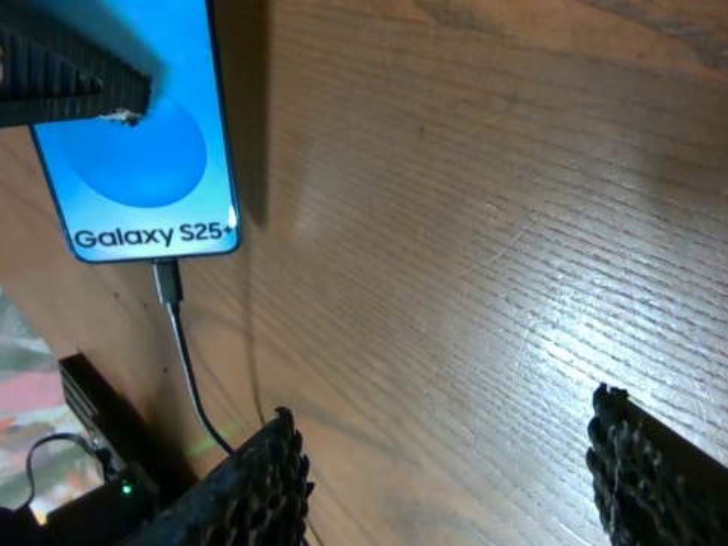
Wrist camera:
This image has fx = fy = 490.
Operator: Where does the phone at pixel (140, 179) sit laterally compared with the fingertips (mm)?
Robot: It comes to 128 mm left.
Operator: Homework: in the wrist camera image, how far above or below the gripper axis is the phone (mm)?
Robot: A correction of 18 mm up.
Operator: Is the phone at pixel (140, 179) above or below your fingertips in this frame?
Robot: In the frame, the phone at pixel (140, 179) is above the fingertips.
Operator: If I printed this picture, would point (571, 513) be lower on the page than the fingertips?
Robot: Yes.
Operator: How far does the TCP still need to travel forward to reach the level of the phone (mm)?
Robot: I'd say 139 mm.
